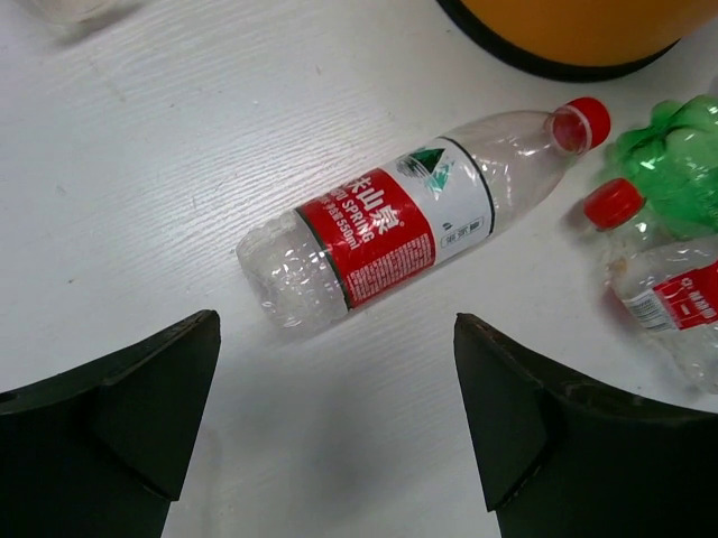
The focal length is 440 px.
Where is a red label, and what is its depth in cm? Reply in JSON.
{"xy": [373, 230], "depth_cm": 21.1}
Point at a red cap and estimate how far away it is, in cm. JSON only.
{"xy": [617, 201], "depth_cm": 25.6}
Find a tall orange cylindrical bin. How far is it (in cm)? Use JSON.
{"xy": [564, 39], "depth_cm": 26.3}
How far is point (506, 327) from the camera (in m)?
0.289
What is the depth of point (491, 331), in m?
0.123
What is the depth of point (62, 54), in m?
0.249
